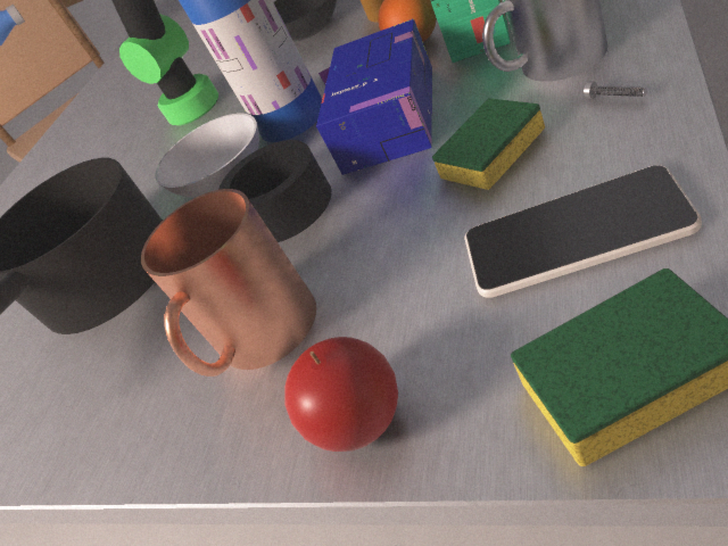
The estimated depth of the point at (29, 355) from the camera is 68.0 cm.
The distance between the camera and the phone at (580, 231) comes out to 48.0 cm.
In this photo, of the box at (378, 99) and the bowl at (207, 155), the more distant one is the bowl.
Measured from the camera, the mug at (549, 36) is 61.1 cm away.
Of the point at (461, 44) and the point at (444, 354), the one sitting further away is the point at (461, 44).
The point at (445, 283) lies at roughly 51.0 cm from the camera.
